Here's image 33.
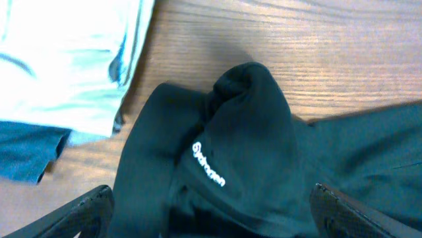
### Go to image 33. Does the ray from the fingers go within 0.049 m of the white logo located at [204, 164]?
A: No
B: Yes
A

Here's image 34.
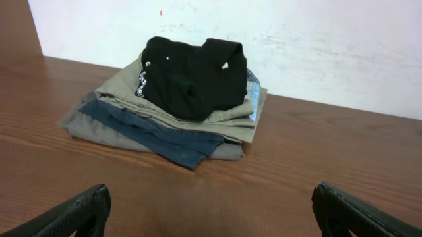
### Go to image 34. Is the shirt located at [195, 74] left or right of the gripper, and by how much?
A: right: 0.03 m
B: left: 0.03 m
B

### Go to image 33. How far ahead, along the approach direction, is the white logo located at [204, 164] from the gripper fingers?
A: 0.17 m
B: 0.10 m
B

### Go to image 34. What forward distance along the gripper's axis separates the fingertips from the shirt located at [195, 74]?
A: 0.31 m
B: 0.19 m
A

